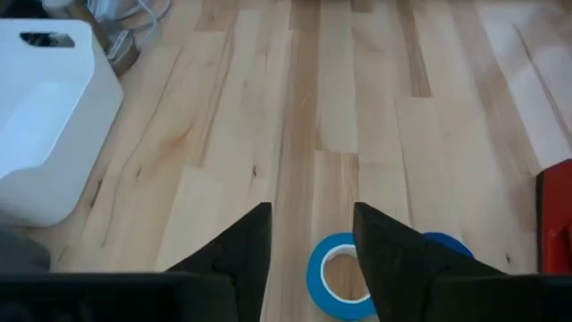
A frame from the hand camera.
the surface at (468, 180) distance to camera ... 28 centimeters
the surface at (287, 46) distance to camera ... 38 centimeters
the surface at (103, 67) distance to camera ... 30 centimeters
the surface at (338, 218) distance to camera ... 26 centimeters
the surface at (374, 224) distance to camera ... 9 centimeters
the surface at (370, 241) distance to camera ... 9 centimeters
